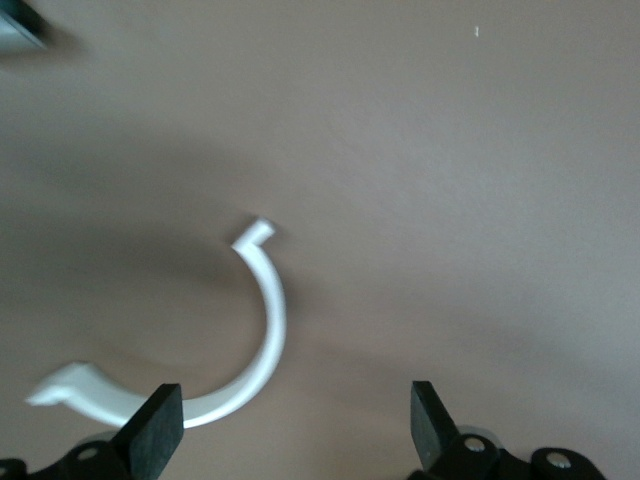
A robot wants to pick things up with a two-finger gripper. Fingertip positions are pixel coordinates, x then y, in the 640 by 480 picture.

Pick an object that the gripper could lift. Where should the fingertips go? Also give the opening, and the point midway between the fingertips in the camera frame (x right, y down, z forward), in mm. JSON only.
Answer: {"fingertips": [[73, 419], [111, 351]], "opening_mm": 61, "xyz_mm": [-165, 101, 274]}

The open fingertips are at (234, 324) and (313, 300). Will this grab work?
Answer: Yes

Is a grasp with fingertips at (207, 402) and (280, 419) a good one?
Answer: No

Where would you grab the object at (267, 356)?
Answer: [[250, 326], [296, 337]]

